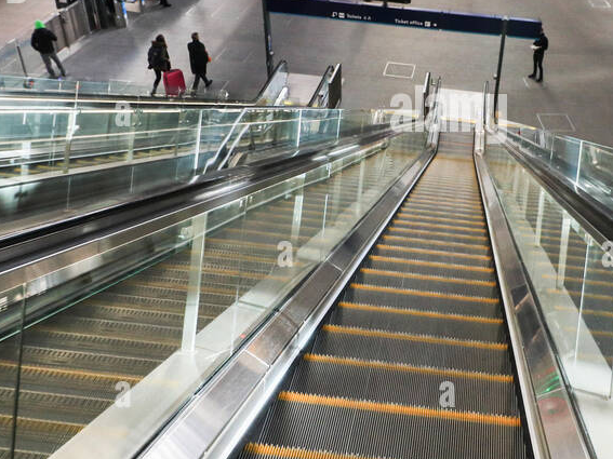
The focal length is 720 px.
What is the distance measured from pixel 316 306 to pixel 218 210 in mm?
1024

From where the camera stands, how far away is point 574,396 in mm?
3135

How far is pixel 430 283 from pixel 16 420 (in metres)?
3.94

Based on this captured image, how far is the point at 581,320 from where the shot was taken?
3.61 m

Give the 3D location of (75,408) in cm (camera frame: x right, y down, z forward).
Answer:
(-70, 56, 252)

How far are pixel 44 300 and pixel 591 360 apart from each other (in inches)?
89.6

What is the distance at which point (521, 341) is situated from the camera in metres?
4.00

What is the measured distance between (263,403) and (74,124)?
3.54 m

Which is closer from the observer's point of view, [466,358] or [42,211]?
[466,358]

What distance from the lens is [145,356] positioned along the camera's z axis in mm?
3022

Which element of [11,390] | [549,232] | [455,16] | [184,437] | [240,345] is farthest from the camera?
[455,16]

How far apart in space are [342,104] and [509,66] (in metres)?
4.67

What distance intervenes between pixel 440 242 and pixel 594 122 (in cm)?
892

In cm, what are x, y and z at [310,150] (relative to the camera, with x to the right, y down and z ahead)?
(7, -77, 700)

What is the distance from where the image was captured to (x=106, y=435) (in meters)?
2.56

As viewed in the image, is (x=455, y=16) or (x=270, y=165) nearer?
(x=270, y=165)

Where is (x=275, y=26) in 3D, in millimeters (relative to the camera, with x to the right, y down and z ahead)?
(-789, -5510, 19460)

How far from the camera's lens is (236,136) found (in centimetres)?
778

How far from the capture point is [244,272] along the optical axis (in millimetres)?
3992

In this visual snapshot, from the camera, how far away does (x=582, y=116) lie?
14778 mm

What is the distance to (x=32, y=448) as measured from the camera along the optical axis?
2215 millimetres

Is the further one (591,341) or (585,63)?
(585,63)

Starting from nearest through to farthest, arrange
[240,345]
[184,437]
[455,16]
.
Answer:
1. [184,437]
2. [240,345]
3. [455,16]
